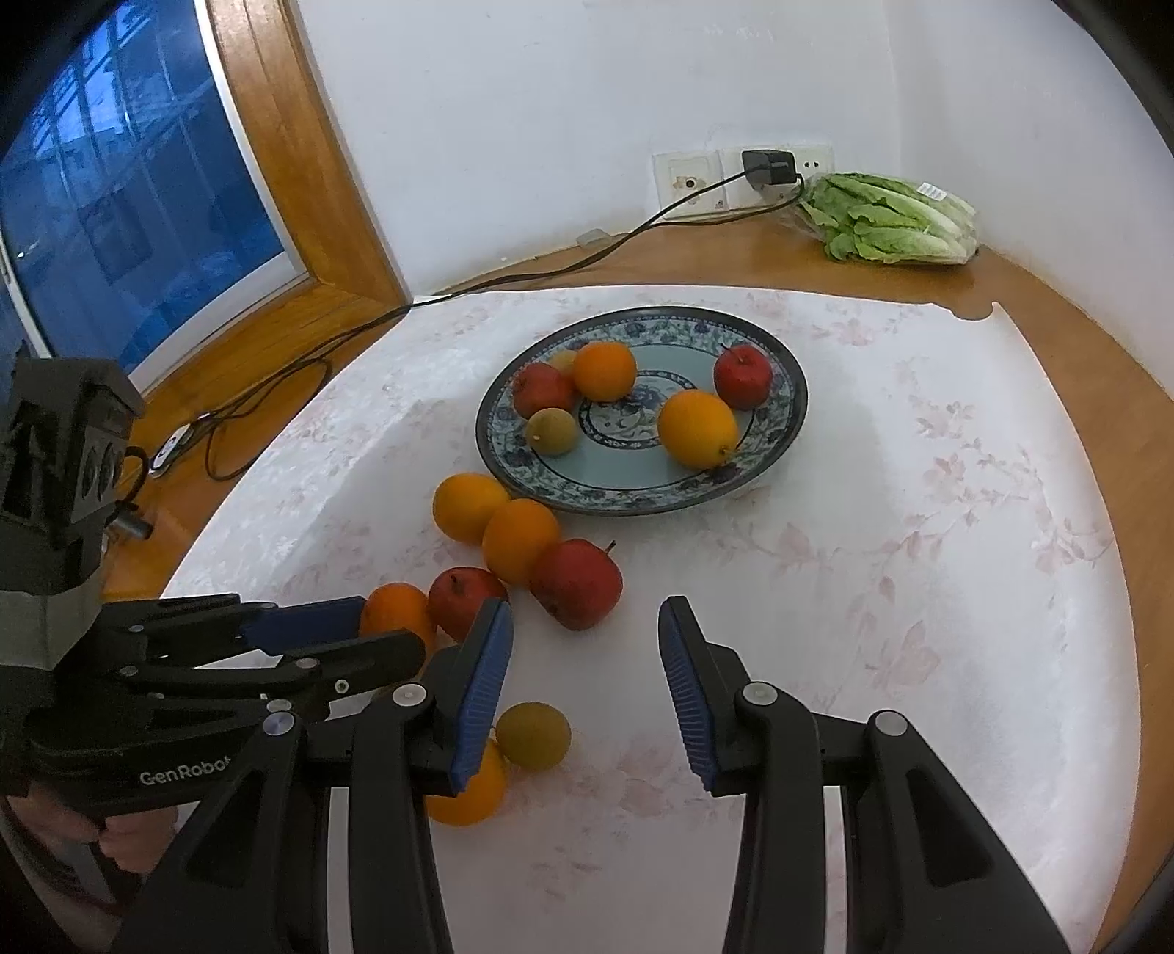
If you guide a person facing the camera toward the wall socket at <813, 160> by clock directions, with 12 straight ahead, is it closer to 3 o'clock or 9 o'clock?
9 o'clock.

Which direction should the orange at <605, 365> be pushed, toward the camera or away from the camera, so it ends up the same distance from the lens as the red apple at <577, 581>?
Toward the camera.

A person faces the camera. To push the orange at <605, 365> toward the wall socket at <813, 160>, which way should they slide it, their right or left?
Left.

Would a camera move just long enough to touch the red apple at <577, 581> be too short to touch the orange at <605, 365>?
Yes.

